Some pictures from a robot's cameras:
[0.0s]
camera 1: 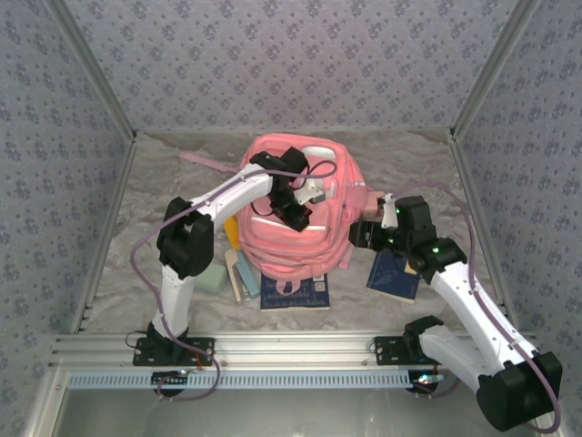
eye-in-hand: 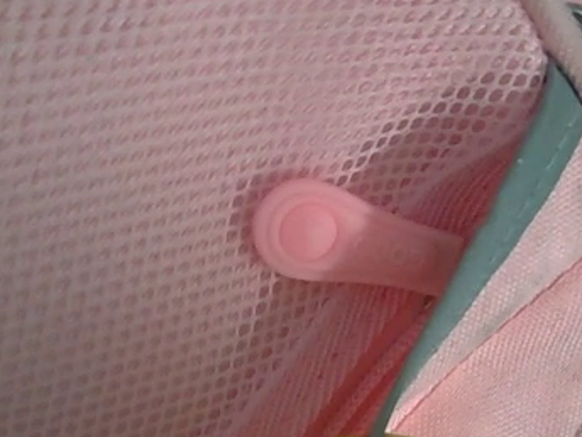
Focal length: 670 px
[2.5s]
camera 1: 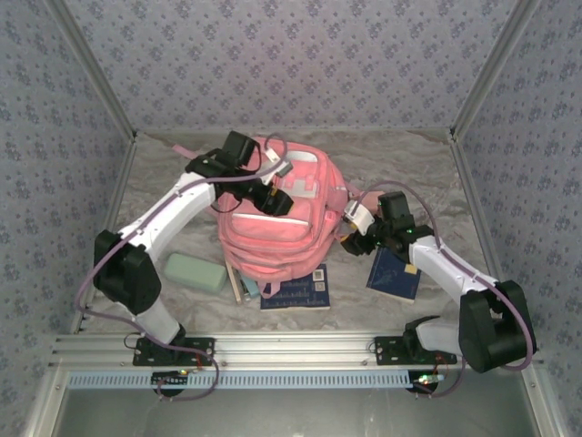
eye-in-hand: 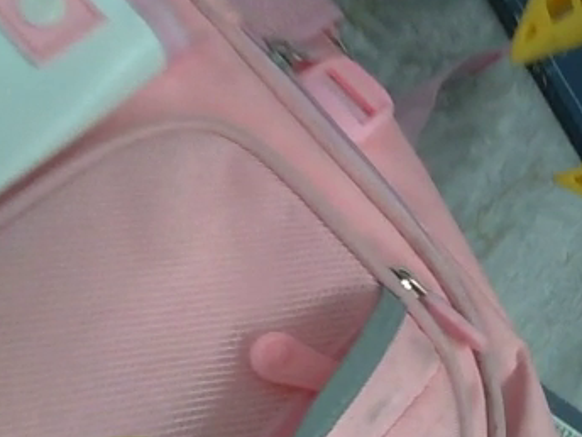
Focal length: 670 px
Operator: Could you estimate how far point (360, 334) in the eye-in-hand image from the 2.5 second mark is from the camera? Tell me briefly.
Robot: 19.1 cm.
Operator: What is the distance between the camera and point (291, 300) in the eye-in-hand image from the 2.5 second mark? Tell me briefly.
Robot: The camera is 19.4 cm from point (291, 300) in the eye-in-hand image from the 2.5 second mark.
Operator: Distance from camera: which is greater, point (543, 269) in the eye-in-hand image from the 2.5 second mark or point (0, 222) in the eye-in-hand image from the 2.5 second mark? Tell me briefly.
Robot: That would be point (543, 269) in the eye-in-hand image from the 2.5 second mark.
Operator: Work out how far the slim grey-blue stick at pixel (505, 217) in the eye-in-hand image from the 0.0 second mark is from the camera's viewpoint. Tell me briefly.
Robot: 10.4 cm from the camera.
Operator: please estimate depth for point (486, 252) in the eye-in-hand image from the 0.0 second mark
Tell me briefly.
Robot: Somewhere near 10.3 cm.
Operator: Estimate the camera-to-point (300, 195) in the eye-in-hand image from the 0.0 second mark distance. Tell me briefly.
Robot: The camera is 10.0 cm from point (300, 195) in the eye-in-hand image from the 0.0 second mark.
